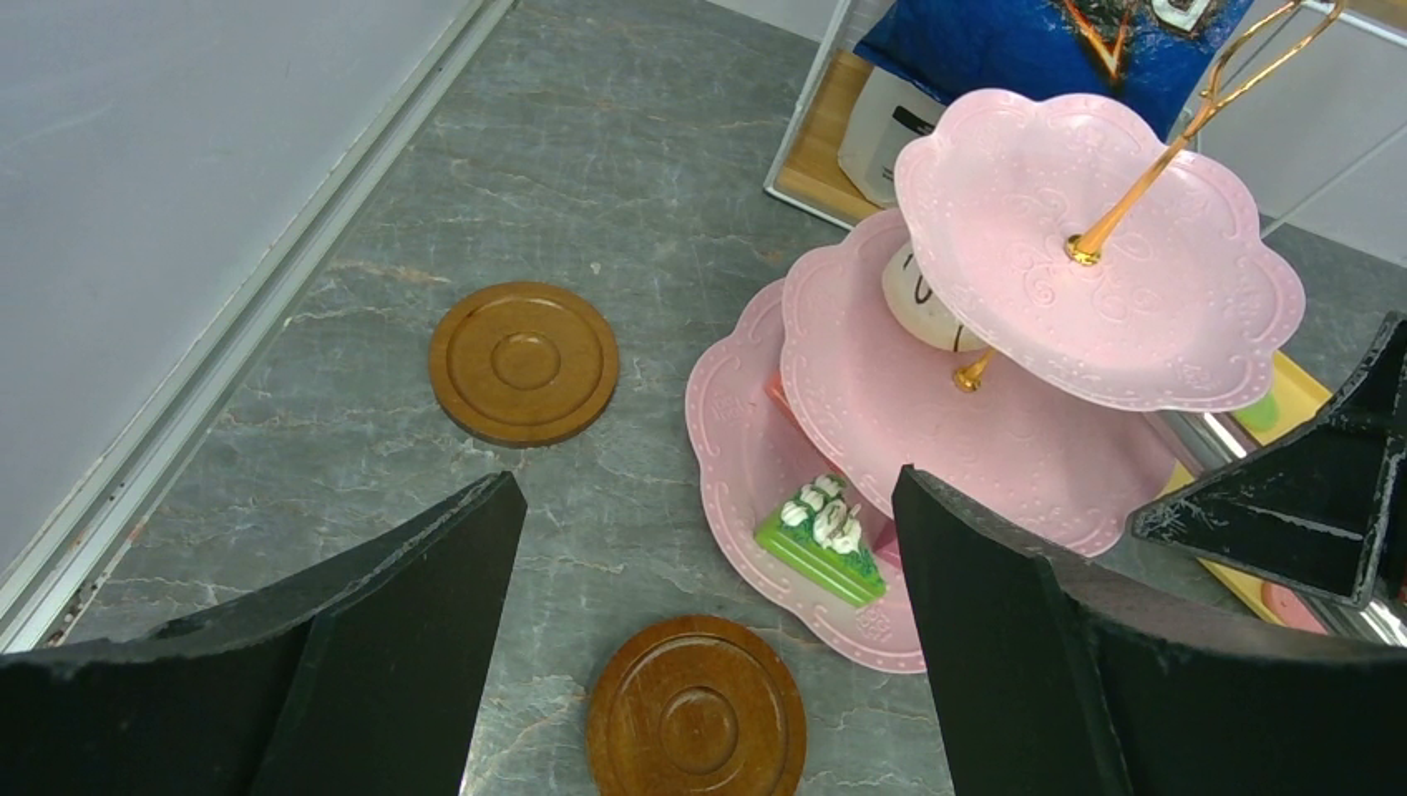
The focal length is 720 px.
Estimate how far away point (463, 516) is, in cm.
11.4
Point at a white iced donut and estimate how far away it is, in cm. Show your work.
Position in the image: (925, 319)
Edge pixels: (888, 262), (954, 350)
Apparent size = √((954 − 888)² + (350 − 262)²) = 110 px
Real size ≈ 5.7 cm
Depth = focal length × real size / apparent size = 720 × 5.7 / 110 = 37.3 cm
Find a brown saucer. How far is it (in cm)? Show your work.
Position in the image: (696, 720)
Edge pixels: (591, 705), (802, 705)
Apparent size = 802 − 591 = 211 px
Real size ≈ 10.6 cm
Depth = focal length × real size / apparent size = 720 × 10.6 / 211 = 36.2 cm
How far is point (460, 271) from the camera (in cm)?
45.4
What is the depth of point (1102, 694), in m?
0.073
